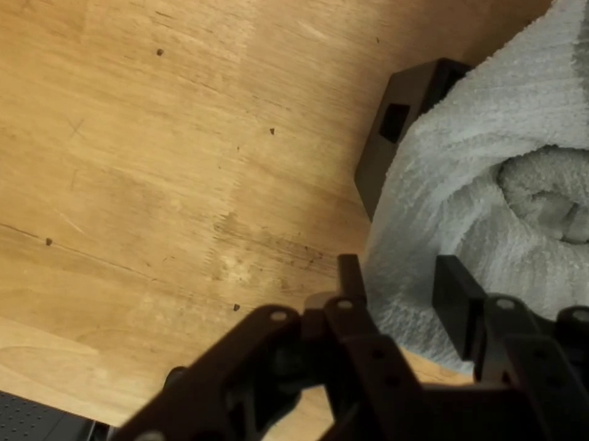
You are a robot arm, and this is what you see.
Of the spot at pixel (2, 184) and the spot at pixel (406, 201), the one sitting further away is the spot at pixel (2, 184).
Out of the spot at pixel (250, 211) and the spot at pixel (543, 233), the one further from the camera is the spot at pixel (250, 211).
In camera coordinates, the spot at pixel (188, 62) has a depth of 31.6 centimeters.
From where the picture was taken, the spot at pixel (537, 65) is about 14.9 centimeters away.
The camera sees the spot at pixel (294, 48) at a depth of 30.9 centimeters.
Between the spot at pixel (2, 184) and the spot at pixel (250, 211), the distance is 18.6 centimeters.
